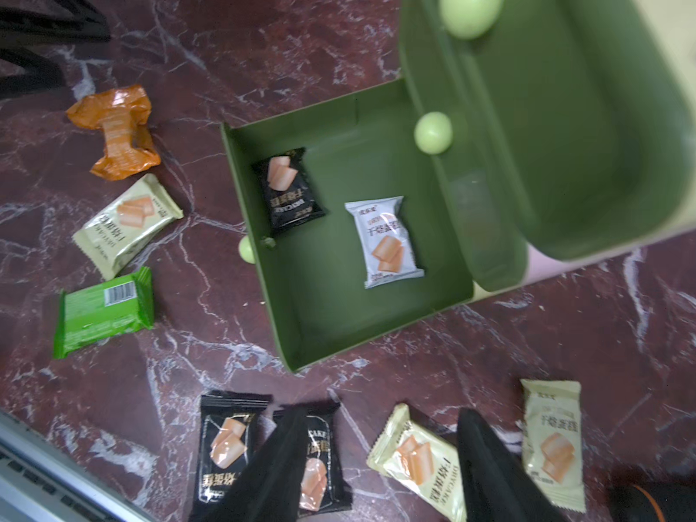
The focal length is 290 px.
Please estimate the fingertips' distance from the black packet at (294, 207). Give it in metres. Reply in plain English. My estimate: 0.218 metres.
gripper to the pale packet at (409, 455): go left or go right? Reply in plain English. Confirmed: right.
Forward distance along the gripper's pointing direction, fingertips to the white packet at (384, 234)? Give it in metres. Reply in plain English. Approximately 0.187 metres.
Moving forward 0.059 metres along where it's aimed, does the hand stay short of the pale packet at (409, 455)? Yes.
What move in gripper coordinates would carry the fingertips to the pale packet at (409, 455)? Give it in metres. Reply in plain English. You'd move 0.021 metres right, 0.149 metres down and 0.081 metres forward.
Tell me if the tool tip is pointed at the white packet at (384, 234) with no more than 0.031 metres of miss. Yes.
